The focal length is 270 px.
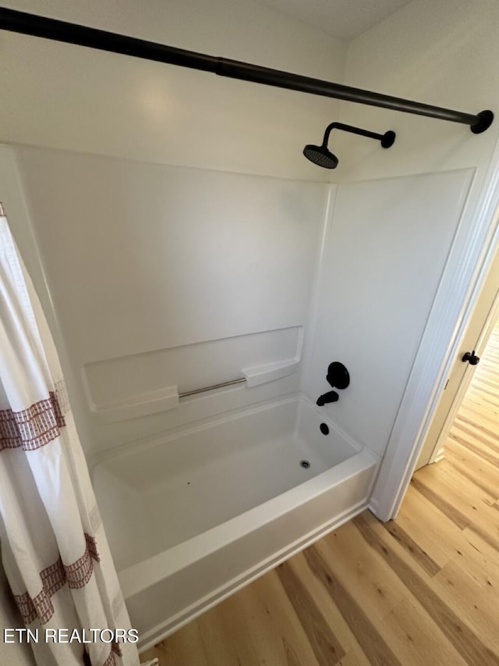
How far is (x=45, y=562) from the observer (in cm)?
66

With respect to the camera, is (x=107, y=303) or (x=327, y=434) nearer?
(x=107, y=303)

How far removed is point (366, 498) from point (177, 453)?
119cm

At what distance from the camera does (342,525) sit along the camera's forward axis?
1526 mm

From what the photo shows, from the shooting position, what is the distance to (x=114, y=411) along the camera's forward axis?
55.8 inches

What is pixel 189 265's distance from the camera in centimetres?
134

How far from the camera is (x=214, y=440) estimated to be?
1.79 m

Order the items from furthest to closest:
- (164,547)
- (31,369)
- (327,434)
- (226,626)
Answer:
1. (327,434)
2. (164,547)
3. (226,626)
4. (31,369)

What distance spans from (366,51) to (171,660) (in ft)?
8.88

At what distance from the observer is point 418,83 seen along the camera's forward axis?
42.0 inches

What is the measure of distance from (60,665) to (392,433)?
1.47m

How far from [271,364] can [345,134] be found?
4.53ft

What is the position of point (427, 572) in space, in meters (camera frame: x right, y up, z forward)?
(0.89, -1.20, 1.33)

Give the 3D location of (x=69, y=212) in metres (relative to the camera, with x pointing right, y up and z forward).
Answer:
(-0.71, 0.48, 1.06)

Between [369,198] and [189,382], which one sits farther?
[189,382]

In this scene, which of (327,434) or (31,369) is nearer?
(31,369)

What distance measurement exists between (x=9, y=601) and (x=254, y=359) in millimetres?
1372

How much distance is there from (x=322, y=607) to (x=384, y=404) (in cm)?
95

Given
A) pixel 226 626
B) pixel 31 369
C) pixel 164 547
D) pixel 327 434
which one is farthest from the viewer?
pixel 327 434

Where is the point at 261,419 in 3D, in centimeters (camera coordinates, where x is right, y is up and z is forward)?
(9, -63, 193)

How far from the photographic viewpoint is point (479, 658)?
107 centimetres

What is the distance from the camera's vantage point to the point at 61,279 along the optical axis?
113cm

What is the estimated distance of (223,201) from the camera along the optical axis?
51.2 inches
